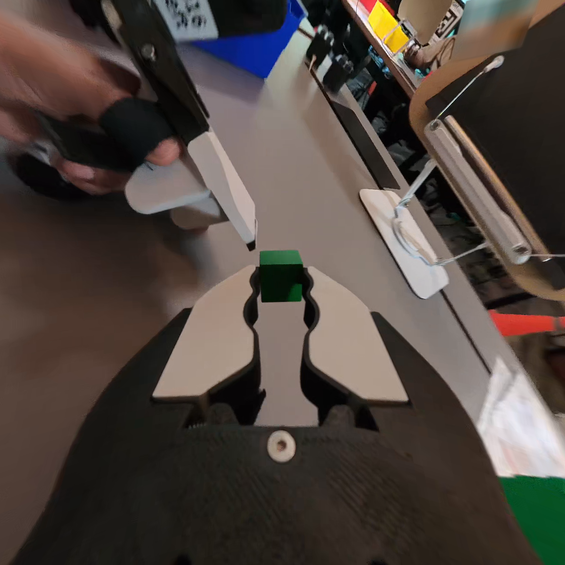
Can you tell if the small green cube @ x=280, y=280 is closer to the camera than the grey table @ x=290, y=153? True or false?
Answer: True
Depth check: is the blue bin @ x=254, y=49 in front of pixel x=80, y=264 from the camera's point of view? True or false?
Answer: False
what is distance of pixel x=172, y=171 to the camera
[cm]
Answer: About 12.5 cm
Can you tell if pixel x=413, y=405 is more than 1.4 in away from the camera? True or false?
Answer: True
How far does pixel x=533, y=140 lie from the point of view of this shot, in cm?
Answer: About 27.8 cm
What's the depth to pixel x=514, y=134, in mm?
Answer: About 285 mm
